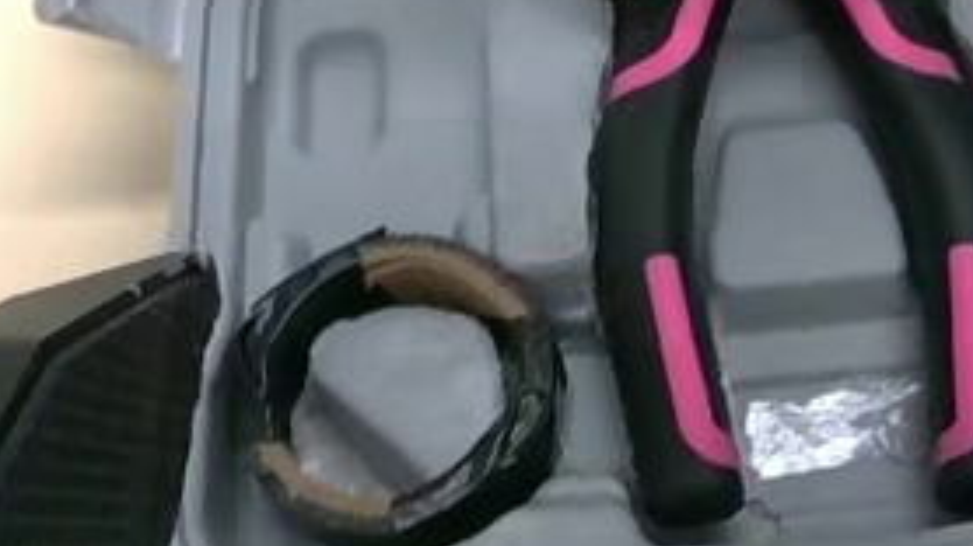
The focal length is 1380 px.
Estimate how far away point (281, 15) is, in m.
0.22
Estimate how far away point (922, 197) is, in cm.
18.8
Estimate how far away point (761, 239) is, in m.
0.20
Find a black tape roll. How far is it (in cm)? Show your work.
Position in the image: (386, 271)
Opposite edges: (249, 470), (544, 322)
Size in pixels = sqrt((544 - 249)^2 + (470 - 322)^2) = 330 px
Real size ≈ 4.2 cm
Depth = focal length * real size / size in pixels = 1380 * 4.2 / 330 = 17.6 cm
